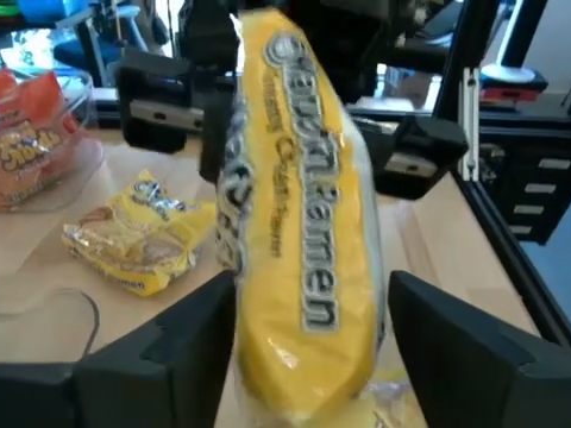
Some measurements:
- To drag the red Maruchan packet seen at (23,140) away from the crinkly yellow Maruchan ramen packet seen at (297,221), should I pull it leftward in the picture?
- Yes.
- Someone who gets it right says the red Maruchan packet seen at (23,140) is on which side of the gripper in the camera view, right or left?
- Left.
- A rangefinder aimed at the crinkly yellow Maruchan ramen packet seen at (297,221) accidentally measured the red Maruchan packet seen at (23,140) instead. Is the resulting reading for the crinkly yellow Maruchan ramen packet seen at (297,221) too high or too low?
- Too high.
